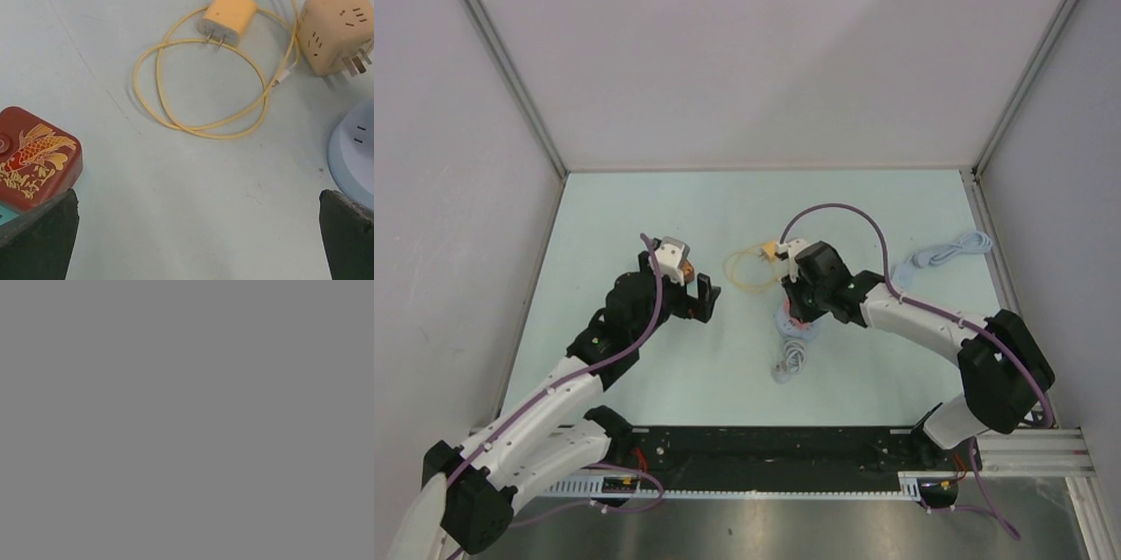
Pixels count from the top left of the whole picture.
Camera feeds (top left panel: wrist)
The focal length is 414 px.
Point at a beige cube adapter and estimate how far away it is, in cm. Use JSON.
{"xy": [341, 34], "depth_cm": 35.4}
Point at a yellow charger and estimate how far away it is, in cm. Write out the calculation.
Pixel: (229, 14)
Endpoints: (208, 5), (247, 26)
Size in the image = sqrt((247 - 208)^2 + (26 - 5)^2) = 44 px
Real size: about 4.3 cm
Depth = focal length * real size / size in the image = 414 * 4.3 / 44 = 40.5 cm
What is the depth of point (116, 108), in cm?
37.4
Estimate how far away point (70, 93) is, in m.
0.376
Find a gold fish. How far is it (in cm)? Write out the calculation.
Pixel: (22, 160)
Endpoints: (20, 144), (62, 165)
Size in the image = sqrt((62 - 20)^2 + (165 - 144)^2) = 47 px
Real size: about 2.9 cm
Depth = focal length * real size / size in the image = 414 * 2.9 / 47 = 25.5 cm
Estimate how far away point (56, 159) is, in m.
0.260
